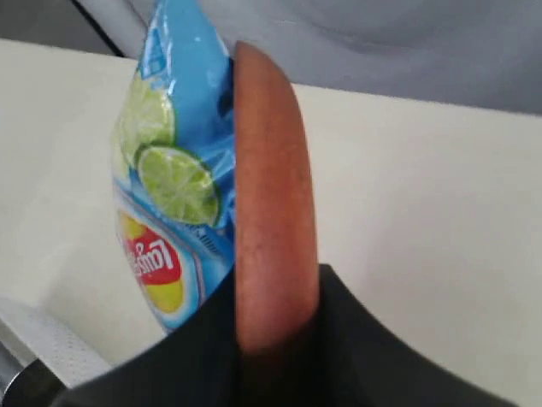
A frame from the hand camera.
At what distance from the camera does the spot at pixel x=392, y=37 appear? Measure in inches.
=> 30.0
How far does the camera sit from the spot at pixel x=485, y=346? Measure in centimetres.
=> 29.3
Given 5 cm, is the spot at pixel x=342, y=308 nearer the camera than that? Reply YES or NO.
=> NO
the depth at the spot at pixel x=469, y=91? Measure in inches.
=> 31.2
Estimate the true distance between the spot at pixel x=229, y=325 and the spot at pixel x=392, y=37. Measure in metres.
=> 0.789
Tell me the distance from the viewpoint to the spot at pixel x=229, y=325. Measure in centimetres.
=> 8.3
